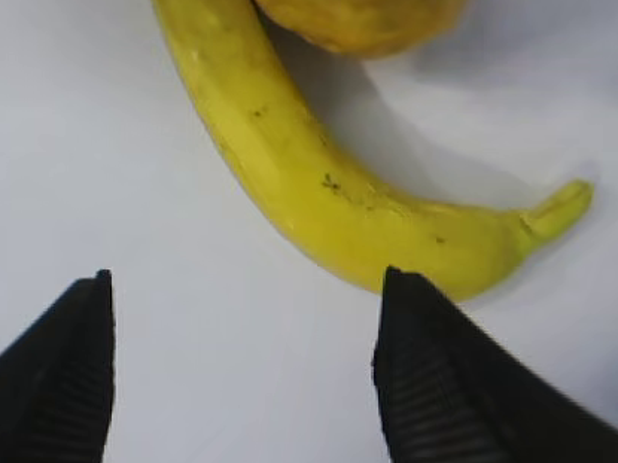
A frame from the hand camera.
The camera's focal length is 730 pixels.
Input: I need the actual distance from pixel (611, 291) to pixel (577, 358), not the on-screen one. I need it in cm.
Output: 2.6 cm
Input: What's the depth of pixel (611, 291) in this frame, in cm?
Output: 26.7 cm
Input: For the log: distance between pixel (6, 23) and pixel (69, 371), in cm?
Output: 32.6 cm
Input: How far back from the lens is pixel (577, 358), in cm?
Output: 26.8 cm
Input: What distance separates pixel (6, 23) from the camera, in cm?
Output: 36.5 cm
Input: Distance from camera to pixel (448, 268) minus distance to pixel (69, 371): what is it, in cm?
Output: 16.5 cm
Input: Work out which of pixel (154, 160) and pixel (48, 423) is closer to the camera.
Output: pixel (48, 423)
